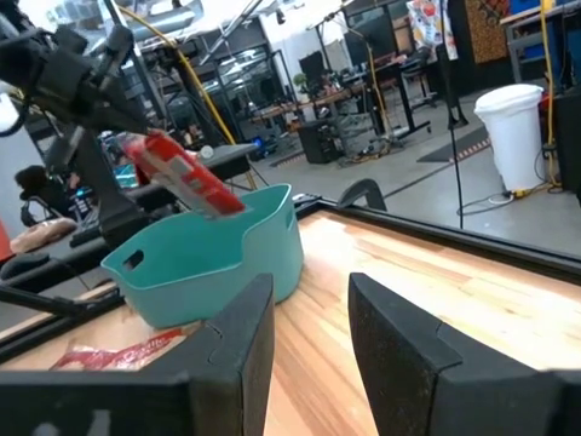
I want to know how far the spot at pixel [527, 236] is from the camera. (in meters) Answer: 1.967 m.
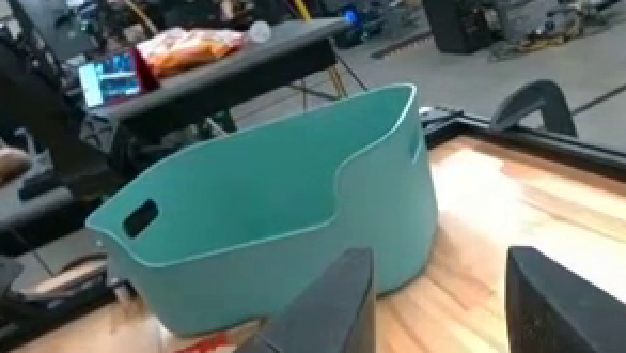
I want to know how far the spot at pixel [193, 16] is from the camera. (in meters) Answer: 1.291 m.
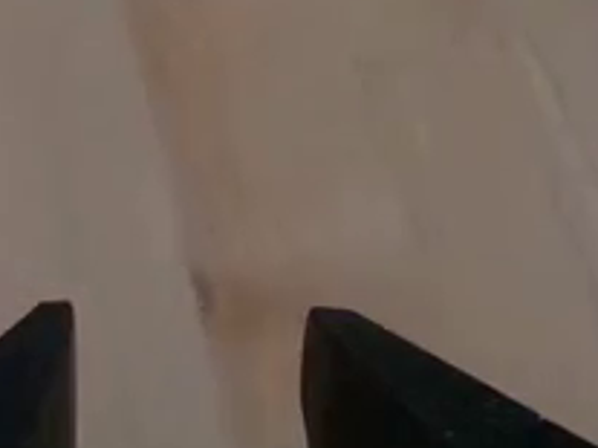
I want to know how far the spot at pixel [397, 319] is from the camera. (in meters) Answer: 0.189 m.
